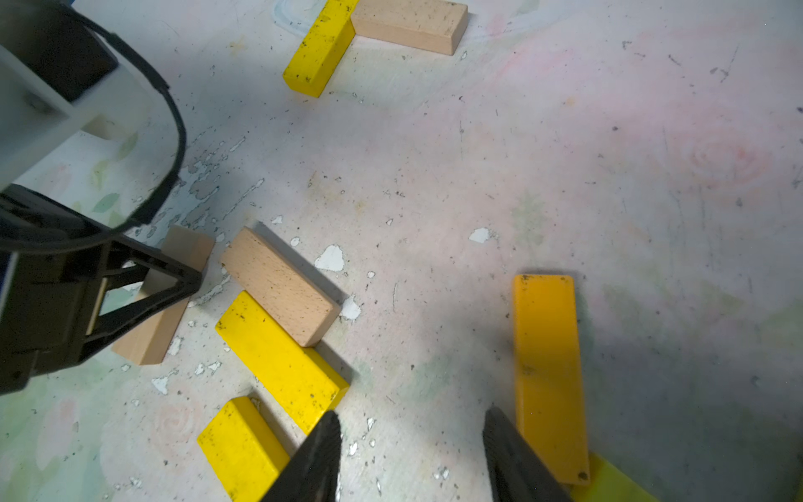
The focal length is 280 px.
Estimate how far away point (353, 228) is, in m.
0.198
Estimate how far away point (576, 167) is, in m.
0.178
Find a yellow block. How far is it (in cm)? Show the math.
Position in the image: (291, 370)
Edges: (258, 379), (296, 342)
Span in the image = √((296 − 258)² + (379 − 342)²) = 53 px
Actual span ≈ 3.0 cm
Distance from the camera = focal length × actual span ÷ span in the image = 280 × 3.0 ÷ 53 = 15.8 cm
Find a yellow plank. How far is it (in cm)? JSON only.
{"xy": [246, 455], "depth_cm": 15.8}
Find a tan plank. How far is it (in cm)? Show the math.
Position in the image: (297, 304)
Edges: (262, 306), (295, 268)
Span in the image = √((295 − 262)² + (306 − 268)²) = 50 px
Actual span ≈ 3.1 cm
Distance from the camera = focal length × actual span ÷ span in the image = 280 × 3.1 ÷ 50 = 17.4 cm
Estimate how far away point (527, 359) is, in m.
0.143
